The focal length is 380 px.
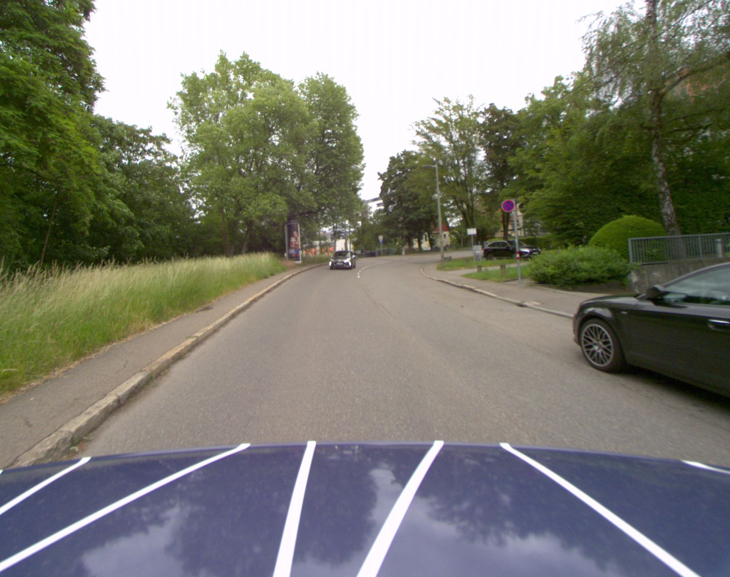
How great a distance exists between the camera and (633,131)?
15752mm

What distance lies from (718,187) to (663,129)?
199 inches

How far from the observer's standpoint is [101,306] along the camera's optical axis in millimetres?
6497

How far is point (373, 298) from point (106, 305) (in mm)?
7748

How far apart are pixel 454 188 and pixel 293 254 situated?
54.3ft

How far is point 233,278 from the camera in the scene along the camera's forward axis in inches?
603

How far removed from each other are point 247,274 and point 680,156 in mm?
19438

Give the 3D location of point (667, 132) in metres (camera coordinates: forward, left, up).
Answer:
(15.80, -11.46, 6.04)

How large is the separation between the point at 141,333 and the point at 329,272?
1769 cm

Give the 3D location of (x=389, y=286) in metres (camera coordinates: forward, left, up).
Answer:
(15.97, -0.87, 0.13)

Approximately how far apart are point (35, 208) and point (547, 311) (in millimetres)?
20882

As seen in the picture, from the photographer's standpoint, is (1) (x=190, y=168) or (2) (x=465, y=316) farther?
(1) (x=190, y=168)

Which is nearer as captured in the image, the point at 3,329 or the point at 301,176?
the point at 3,329

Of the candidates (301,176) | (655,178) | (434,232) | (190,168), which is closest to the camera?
(655,178)

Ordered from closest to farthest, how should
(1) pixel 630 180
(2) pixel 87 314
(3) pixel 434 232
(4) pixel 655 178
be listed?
(2) pixel 87 314
(4) pixel 655 178
(1) pixel 630 180
(3) pixel 434 232

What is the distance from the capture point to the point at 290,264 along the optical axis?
2856cm

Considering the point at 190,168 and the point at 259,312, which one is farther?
the point at 190,168

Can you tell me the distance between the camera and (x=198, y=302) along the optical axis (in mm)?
9945

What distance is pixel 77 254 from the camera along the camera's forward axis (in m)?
20.1

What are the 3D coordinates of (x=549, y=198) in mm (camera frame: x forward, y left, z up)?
(17588, -7923, 4005)

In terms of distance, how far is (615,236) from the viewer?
1366 cm

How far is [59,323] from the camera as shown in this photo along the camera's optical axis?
5286mm

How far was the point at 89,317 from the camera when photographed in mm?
6099
